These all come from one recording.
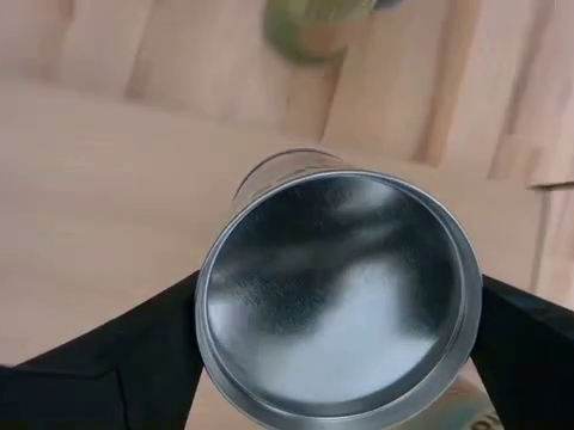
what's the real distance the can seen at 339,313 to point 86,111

About 193 mm.

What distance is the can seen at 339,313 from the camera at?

About 99 mm.

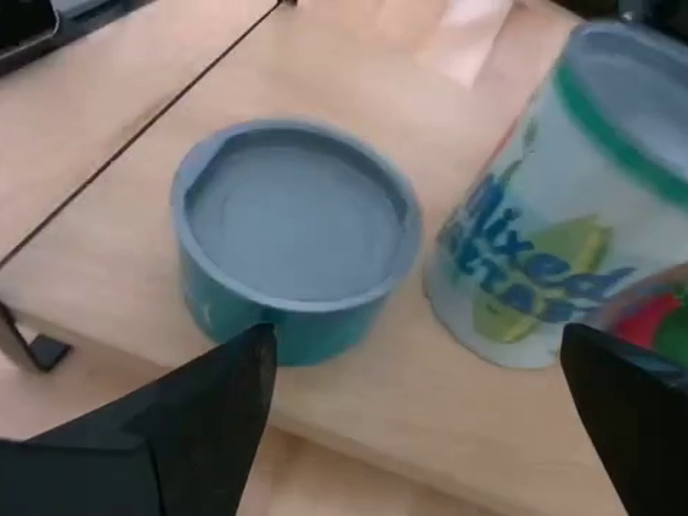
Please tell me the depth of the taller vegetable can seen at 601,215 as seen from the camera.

About 100 mm.

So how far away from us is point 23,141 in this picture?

About 209 mm.

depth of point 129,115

About 232 mm.

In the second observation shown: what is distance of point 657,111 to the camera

About 113 mm.

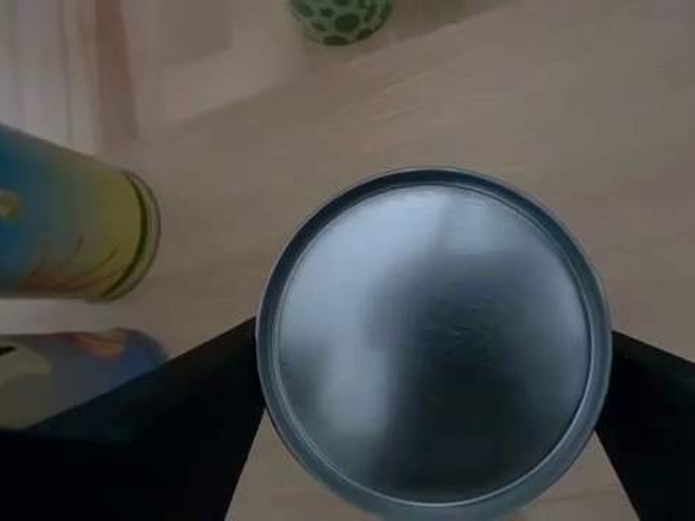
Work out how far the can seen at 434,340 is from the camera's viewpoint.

About 89 mm.

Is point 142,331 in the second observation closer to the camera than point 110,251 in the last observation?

Yes.

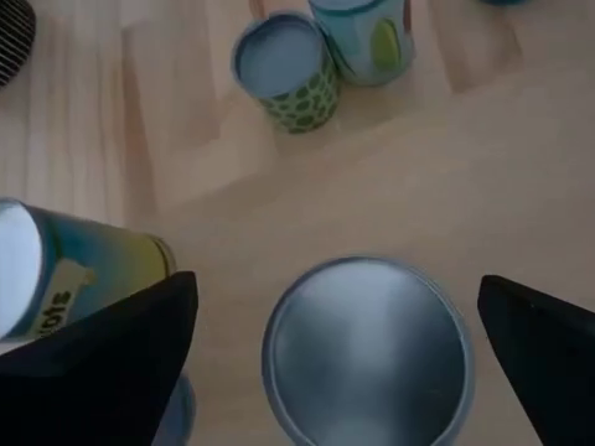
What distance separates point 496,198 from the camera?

About 212 mm.

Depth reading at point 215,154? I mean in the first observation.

About 229 mm.

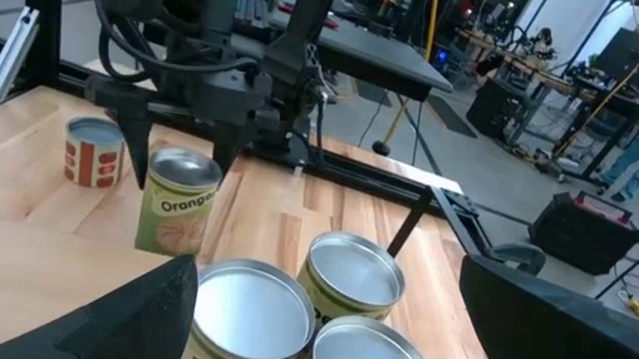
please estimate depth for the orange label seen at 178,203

About 338 mm.

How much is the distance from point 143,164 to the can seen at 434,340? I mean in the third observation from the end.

About 194 mm.

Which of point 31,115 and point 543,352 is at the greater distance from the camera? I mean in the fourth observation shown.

Point 31,115.

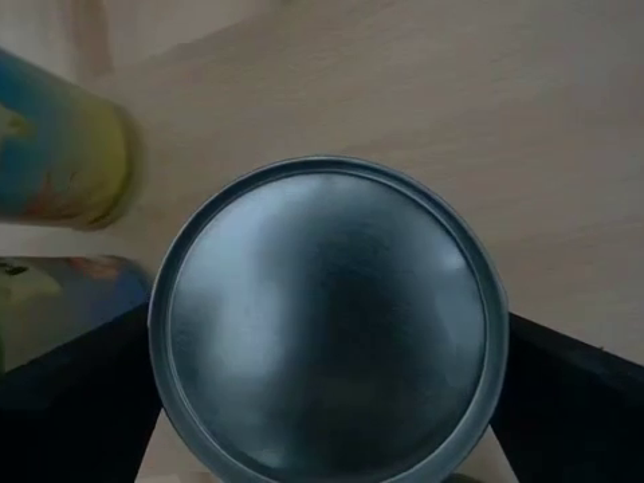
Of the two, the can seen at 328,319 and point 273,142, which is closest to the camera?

The can seen at 328,319.

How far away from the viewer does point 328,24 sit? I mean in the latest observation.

About 188 mm.

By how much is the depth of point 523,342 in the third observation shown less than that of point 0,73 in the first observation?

130 mm.

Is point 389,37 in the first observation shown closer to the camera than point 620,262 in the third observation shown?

No.

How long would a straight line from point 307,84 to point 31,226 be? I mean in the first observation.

About 192 mm.

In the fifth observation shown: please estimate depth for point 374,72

About 948 mm.

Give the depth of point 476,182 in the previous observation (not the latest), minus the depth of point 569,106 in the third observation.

2900 mm.

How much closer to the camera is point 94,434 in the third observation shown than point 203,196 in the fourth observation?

209 mm.

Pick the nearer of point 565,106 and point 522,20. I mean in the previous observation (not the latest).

Point 565,106.

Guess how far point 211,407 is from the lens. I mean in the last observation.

About 81 mm.

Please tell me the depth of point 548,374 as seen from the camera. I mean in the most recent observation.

About 79 mm.

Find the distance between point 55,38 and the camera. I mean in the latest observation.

About 260 mm.

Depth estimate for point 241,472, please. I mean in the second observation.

About 88 mm.

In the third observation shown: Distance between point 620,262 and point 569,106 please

About 65 mm.

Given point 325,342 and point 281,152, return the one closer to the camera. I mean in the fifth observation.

Point 325,342.

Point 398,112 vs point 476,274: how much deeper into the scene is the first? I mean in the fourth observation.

About 67 mm.

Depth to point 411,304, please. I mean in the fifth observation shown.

About 485 mm.

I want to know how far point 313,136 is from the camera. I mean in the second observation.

About 139 mm.

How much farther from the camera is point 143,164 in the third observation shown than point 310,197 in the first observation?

137 mm.

